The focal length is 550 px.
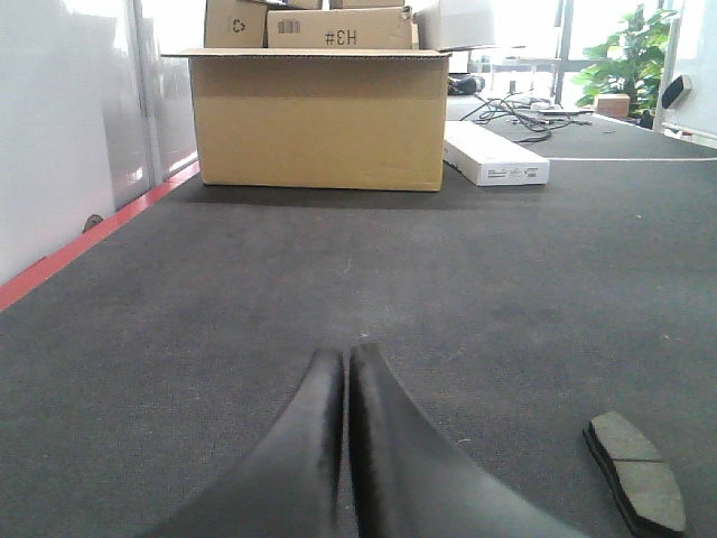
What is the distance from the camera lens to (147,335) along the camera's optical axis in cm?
51.7

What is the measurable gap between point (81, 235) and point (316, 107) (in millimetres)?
440

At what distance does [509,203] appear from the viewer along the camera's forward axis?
95.2 cm

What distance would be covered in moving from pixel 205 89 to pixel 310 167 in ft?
0.76

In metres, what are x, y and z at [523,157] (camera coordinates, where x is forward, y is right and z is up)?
(1.098, 0.355, 0.176)

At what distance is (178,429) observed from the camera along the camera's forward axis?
392 mm

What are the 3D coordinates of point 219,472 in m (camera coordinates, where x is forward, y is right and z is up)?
(0.353, -0.079, -0.143)

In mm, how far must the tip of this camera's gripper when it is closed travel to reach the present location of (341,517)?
238

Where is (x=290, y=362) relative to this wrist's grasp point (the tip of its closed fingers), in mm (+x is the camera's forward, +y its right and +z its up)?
(352, -45, -69)

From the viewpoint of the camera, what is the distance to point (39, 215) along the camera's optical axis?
29.46 inches

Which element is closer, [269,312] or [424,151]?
[269,312]

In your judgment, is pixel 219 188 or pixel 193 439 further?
pixel 219 188

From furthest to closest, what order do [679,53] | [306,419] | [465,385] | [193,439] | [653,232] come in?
[679,53] > [653,232] > [465,385] > [193,439] > [306,419]

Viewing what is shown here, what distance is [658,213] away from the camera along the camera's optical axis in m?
0.90

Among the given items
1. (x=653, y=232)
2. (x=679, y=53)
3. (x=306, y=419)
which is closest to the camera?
(x=306, y=419)

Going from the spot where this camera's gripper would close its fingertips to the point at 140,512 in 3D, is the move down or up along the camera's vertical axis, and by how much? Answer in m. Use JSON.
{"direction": "down", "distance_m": 0.124}

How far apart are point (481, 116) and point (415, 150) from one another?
1206 mm

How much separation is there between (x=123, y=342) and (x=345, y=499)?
0.27m

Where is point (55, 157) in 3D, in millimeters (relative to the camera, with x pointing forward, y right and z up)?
(787, -405, 125)

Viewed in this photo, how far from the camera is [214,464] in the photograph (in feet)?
1.18

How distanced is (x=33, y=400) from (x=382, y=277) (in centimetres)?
36.7

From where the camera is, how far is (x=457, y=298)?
59.3 cm

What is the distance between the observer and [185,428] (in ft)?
1.29

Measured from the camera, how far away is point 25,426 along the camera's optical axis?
0.40 m

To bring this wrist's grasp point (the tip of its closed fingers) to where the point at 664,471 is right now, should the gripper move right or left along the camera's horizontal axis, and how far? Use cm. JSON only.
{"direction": "right", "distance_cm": 19.4}

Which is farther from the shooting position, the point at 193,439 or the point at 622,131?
the point at 622,131

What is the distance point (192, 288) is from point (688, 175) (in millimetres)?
1051
